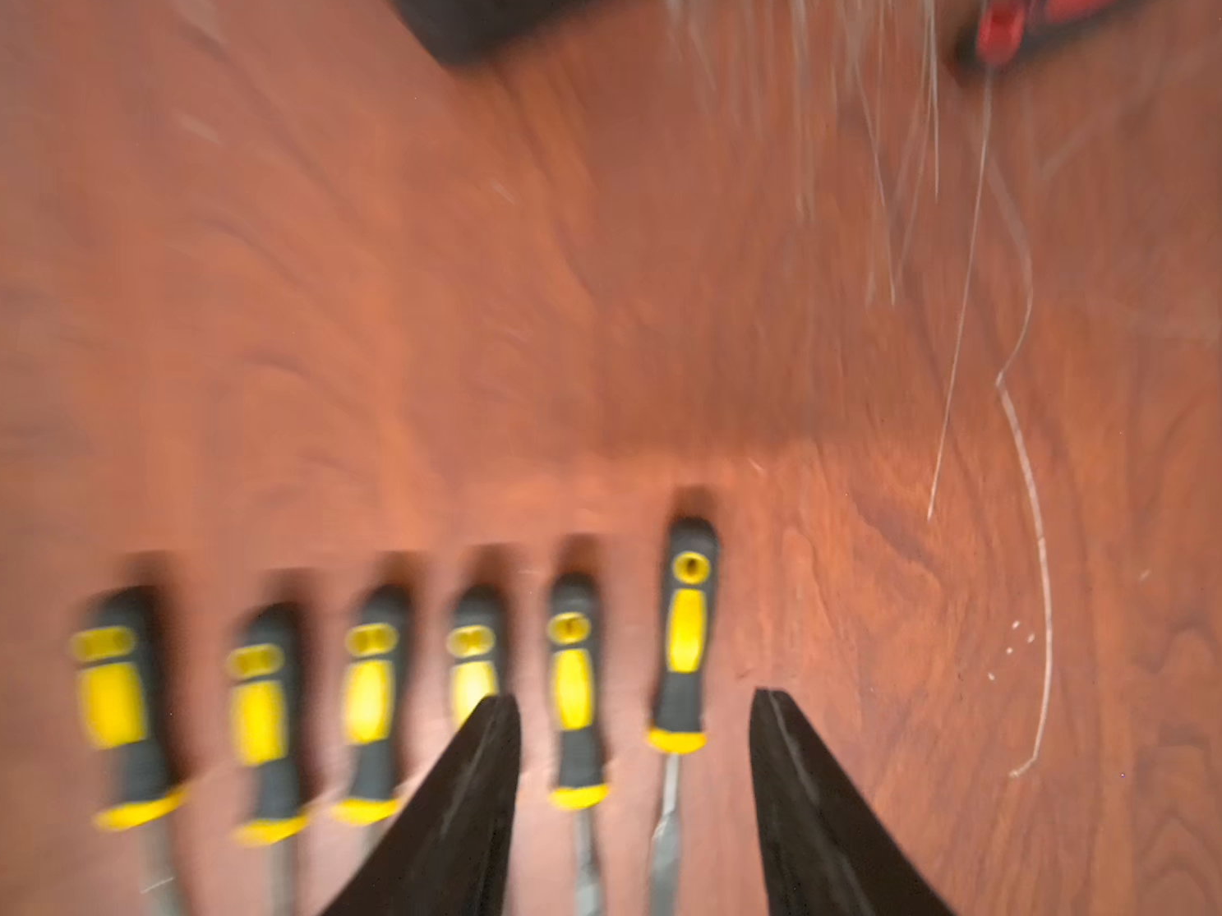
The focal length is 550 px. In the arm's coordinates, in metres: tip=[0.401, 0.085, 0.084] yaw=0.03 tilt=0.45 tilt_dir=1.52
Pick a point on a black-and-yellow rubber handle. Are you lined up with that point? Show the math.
Black-and-yellow rubber handle: pixel (689, 578)
Where the gripper would land: (639, 594)
Offset right in the picture ≈ 0.014 m
Offset up in the picture ≈ 0.008 m
Picture right, in the arm's axes = (cos(yaw), sin(yaw)) = (cos(0.03), sin(0.03)) = (1.000, 0.030)
Picture up, in the arm's axes = (-sin(yaw), cos(yaw)) = (-0.030, 1.000)
Move = offset right * picture right + offset up * picture up = 0.014 * (1.000, 0.030) + 0.008 * (-0.030, 1.000) = (0.014, 0.008) m
Target = tip + move = (0.401, 0.085) + (0.014, 0.008) = (0.415, 0.093) m
Length of the move = sqrt(0.014^2 + 0.008^2) = 0.016 m
Lined up (within 0.02 m)? 0.016 < 0.02, so yes
